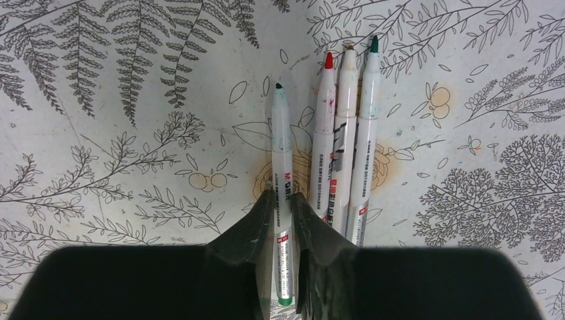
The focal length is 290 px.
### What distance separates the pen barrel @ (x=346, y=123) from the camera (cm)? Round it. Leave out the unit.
13

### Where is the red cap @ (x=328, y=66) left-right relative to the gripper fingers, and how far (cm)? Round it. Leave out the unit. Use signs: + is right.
+2

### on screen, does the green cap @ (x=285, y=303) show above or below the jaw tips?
below

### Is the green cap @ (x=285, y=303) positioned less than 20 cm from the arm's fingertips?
yep

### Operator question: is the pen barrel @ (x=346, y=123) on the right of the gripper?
yep

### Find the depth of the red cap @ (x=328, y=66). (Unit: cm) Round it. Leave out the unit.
13

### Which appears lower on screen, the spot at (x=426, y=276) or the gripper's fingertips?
the spot at (x=426, y=276)

